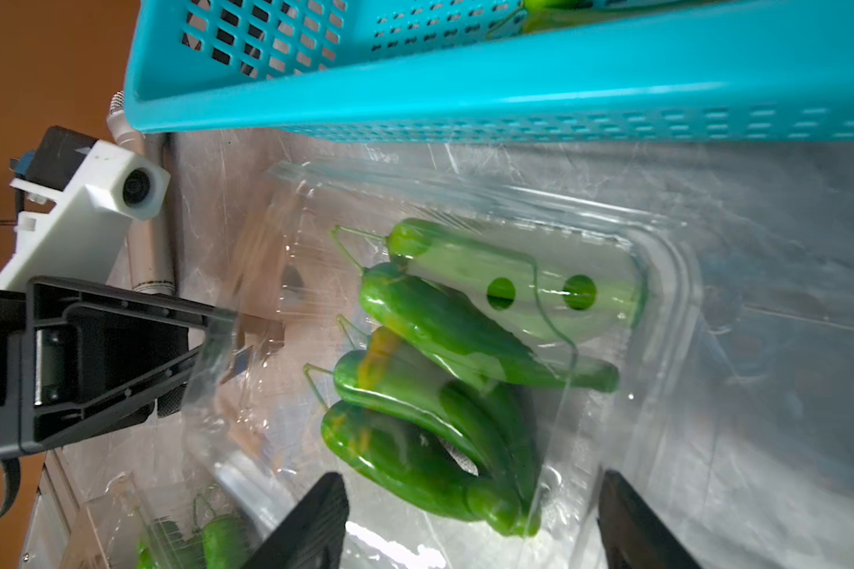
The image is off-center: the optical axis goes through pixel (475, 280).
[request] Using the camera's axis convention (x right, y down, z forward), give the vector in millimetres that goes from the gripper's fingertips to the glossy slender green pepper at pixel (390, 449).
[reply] (-32, 15, 60)
